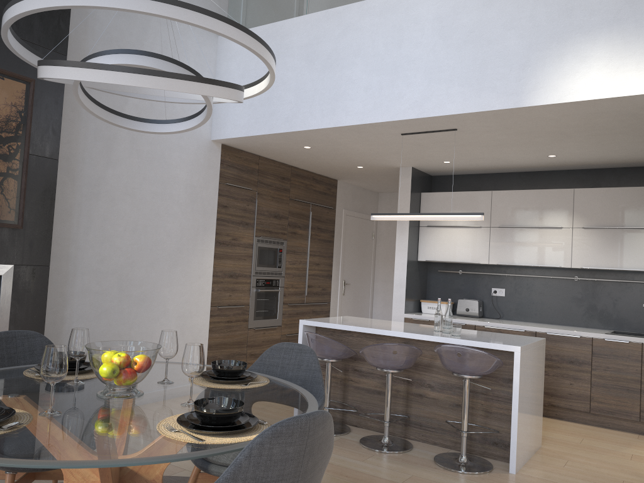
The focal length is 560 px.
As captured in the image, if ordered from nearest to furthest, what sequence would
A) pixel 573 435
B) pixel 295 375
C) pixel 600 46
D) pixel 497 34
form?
1. pixel 295 375
2. pixel 600 46
3. pixel 497 34
4. pixel 573 435

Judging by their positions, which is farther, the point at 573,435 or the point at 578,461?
the point at 573,435

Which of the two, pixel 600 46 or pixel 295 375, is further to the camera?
pixel 600 46

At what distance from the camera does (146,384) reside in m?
2.31

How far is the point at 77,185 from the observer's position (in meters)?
4.33

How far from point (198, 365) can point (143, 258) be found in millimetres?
3090

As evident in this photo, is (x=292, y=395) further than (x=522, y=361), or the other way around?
(x=522, y=361)

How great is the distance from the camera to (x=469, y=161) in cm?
580

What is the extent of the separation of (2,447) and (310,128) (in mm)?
3789

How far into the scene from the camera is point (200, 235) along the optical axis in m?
5.43

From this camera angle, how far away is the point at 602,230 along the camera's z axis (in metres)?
5.42

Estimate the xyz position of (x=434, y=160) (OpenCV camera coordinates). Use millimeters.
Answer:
(1189, -851, 5872)

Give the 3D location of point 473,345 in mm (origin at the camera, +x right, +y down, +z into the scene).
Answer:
(1071, 737, 3948)

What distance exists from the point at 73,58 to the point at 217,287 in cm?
247

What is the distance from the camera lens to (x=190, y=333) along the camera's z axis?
5354 millimetres

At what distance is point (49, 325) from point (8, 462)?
121 inches

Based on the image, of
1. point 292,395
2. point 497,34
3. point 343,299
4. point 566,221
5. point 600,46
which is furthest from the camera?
point 343,299

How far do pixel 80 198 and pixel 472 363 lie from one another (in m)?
3.18

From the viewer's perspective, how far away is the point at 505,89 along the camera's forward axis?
396 cm

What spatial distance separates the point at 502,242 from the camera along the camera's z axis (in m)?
5.95

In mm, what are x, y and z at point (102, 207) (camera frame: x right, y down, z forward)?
(-1780, -278, 4517)

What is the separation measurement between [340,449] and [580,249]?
3.19 m

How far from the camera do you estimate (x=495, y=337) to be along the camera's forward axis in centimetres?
427
